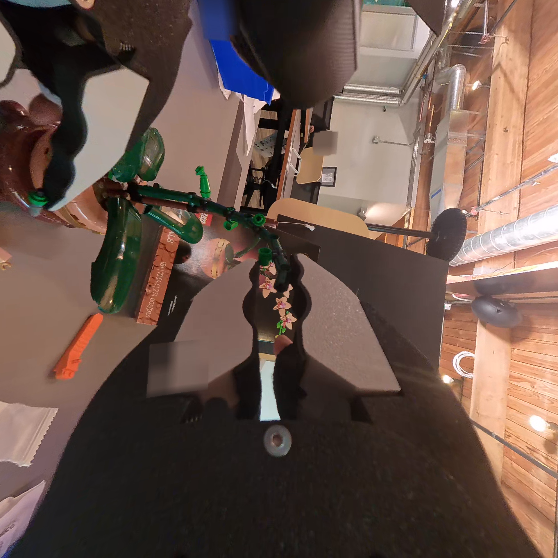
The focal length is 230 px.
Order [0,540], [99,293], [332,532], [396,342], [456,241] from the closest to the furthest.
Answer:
[332,532]
[396,342]
[99,293]
[0,540]
[456,241]

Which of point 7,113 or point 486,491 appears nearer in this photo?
point 486,491

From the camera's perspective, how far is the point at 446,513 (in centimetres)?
4.0

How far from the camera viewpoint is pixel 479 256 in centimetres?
241.9

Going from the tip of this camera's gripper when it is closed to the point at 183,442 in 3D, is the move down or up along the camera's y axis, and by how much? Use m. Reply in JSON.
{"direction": "down", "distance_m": 0.045}

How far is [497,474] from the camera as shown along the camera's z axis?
2520mm

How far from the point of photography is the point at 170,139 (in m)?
0.360

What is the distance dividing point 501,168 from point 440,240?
7.752 feet

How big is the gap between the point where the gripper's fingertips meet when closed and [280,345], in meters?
0.168

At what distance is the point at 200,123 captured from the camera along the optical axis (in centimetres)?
43.7

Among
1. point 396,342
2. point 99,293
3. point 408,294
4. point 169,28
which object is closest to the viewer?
point 396,342

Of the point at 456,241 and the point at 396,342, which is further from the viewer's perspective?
the point at 456,241

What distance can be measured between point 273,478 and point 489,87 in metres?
5.489

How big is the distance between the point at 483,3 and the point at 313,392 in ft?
20.748

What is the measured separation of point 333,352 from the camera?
0.073m

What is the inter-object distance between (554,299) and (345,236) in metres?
2.881

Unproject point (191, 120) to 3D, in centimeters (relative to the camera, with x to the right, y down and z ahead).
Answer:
(-15.2, -27.6, 40.7)

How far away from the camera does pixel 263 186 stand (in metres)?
1.975

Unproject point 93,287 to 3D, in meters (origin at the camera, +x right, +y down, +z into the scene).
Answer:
(-0.120, 0.006, 0.152)

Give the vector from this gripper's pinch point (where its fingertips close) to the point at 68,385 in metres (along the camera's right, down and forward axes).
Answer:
(-0.233, 0.129, 0.117)

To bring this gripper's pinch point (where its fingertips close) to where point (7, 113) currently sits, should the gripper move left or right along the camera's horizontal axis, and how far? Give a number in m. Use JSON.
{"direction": "left", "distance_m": 0.191}

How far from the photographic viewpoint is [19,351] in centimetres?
20.6

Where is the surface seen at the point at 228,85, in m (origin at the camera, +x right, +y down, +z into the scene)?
(-0.105, -0.403, 0.489)

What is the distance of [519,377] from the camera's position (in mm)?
2533

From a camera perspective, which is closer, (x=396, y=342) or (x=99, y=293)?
(x=396, y=342)

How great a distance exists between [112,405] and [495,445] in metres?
3.906

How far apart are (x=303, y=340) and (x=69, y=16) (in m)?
0.158
